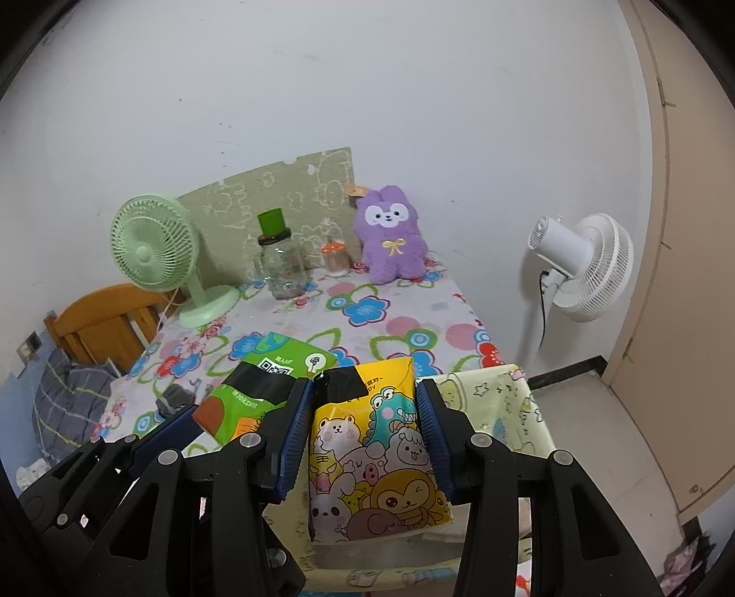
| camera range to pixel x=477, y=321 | 16.8 inches |
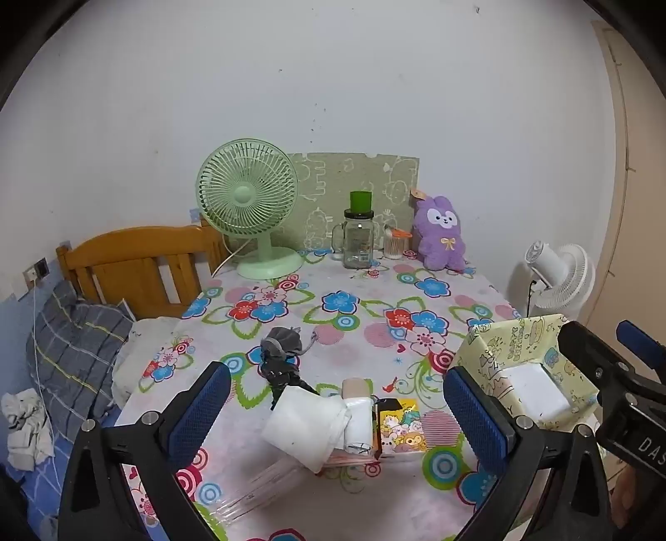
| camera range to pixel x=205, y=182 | 17.3 inches |
